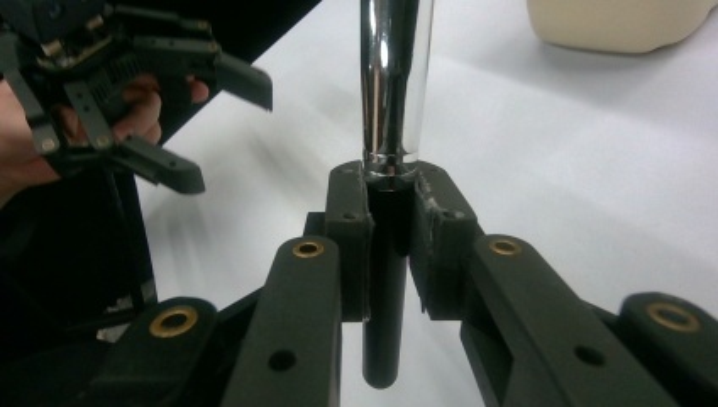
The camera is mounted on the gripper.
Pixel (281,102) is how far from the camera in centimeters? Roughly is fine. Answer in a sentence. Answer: From the viewpoint of this photo, pixel (281,102) is 36cm away.
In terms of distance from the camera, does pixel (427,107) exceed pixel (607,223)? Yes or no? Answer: Yes
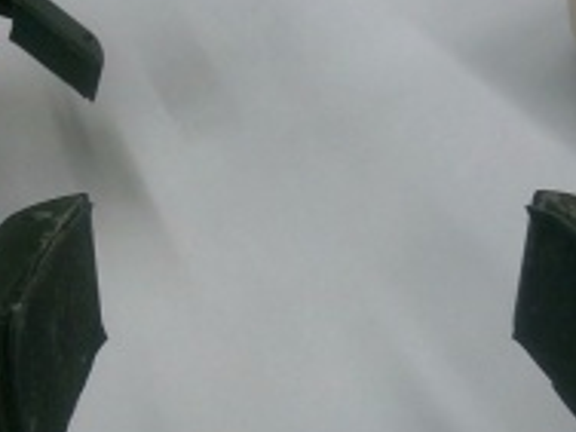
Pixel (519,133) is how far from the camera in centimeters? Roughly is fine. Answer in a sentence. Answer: From the viewpoint of this photo, pixel (519,133) is 22cm away.
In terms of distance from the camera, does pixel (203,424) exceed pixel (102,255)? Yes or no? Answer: No
